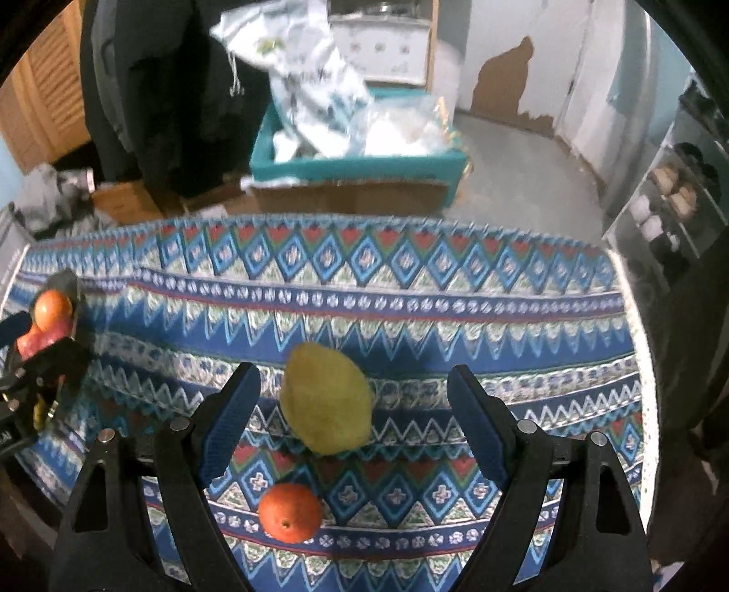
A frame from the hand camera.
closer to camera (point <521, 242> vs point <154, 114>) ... point <521, 242>
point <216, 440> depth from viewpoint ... 0.071 metres
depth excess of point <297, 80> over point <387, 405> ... 0.131 metres
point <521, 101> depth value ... 1.072 metres
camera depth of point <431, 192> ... 0.448 metres
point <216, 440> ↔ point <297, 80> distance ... 0.474 metres
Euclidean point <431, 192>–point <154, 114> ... 0.553 metres
